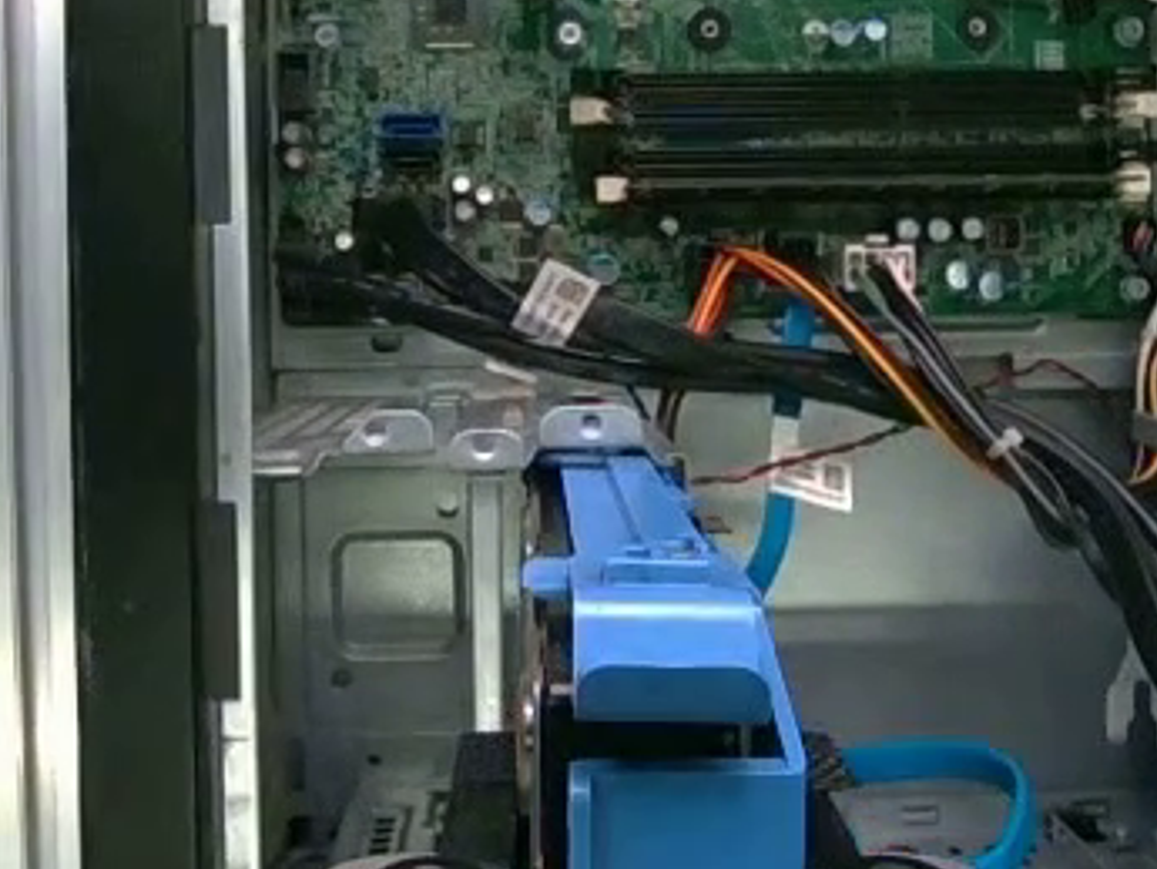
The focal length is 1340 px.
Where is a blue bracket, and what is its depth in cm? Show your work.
Location: (682, 843)
Endpoints: (573, 772), (800, 751)
Size in pixels = √((800 - 573)² + (772 - 751)²) = 228 px
True size ≈ 2.0 cm
Distance = focal length · true size / size in pixels = 1340 · 2.0 / 228 = 11.8 cm
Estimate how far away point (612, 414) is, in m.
0.227
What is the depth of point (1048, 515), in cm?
31.1
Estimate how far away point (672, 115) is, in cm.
35.8
